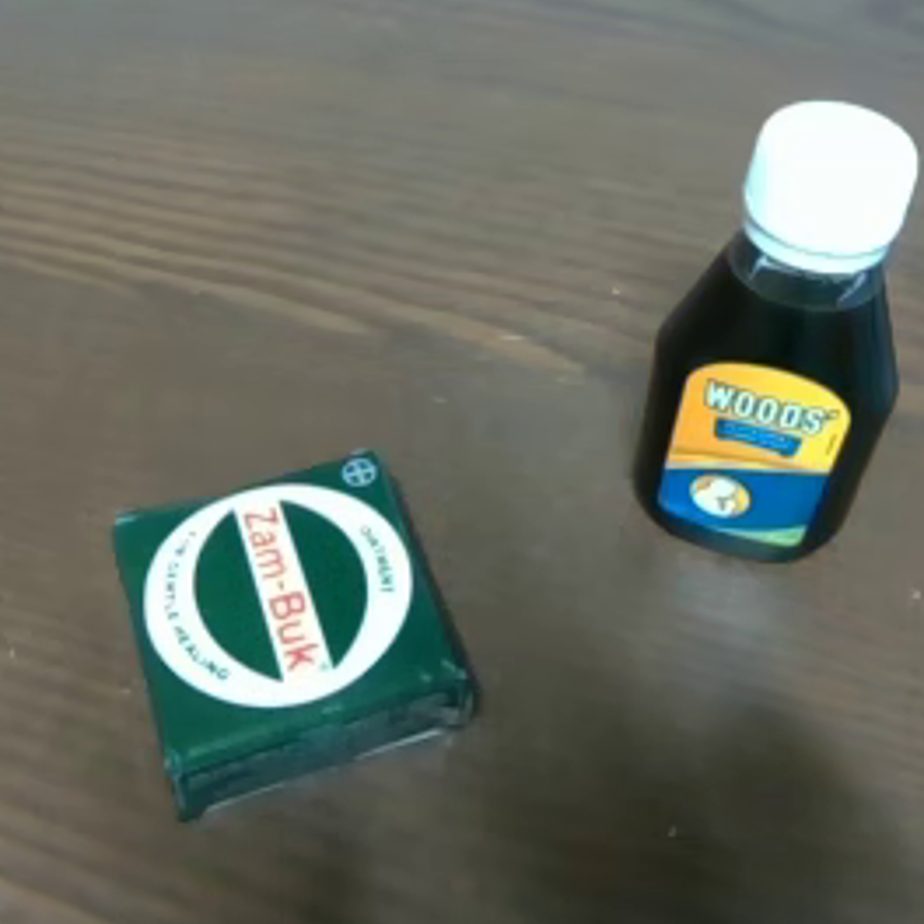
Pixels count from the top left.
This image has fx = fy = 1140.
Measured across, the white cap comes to 0.029 m.
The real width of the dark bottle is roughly 0.046 m.
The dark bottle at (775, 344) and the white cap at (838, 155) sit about 0.042 m from each other.
